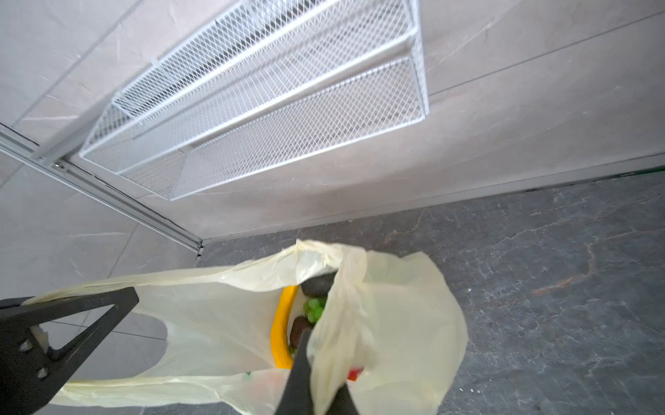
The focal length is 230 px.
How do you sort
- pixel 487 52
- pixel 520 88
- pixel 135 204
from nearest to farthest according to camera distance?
pixel 487 52 → pixel 520 88 → pixel 135 204

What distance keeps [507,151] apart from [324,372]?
0.485 meters

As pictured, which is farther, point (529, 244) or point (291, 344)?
point (529, 244)

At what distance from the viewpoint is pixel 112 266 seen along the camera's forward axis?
2.023 ft

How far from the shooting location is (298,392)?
0.062 metres

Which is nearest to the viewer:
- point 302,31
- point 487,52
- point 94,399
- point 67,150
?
point 94,399

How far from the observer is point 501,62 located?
29.6cm

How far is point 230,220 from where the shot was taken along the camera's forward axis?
69.1cm

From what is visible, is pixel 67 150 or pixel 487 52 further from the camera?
pixel 67 150

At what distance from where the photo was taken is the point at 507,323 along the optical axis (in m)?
0.347

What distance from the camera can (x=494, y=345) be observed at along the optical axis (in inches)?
13.45

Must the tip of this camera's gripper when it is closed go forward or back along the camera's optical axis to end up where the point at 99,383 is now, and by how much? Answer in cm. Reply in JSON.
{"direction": "forward", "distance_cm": 10.4}

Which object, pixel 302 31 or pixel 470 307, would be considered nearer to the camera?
pixel 302 31

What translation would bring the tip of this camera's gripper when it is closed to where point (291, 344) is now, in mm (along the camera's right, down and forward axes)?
(-16, 29, 49)

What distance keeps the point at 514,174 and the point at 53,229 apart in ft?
3.236

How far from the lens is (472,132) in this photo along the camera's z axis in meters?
0.378

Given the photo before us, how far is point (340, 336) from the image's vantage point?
0.072m

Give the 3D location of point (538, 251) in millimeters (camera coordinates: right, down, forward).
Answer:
(353, 66, 373)

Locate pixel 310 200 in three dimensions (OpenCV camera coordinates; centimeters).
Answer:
(-2.0, -1.6, 57.0)

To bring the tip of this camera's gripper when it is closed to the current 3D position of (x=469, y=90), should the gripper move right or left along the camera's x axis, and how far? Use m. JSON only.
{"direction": "right", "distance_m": 0.213}

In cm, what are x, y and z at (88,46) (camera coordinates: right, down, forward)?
(-32.4, -21.4, 32.8)

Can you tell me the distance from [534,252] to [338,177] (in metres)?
0.354

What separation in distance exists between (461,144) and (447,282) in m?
0.226

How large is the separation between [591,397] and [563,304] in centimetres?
10.1

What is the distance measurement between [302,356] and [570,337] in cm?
43.4

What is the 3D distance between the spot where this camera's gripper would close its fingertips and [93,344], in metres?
0.199

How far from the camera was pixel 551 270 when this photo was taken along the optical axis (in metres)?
0.354
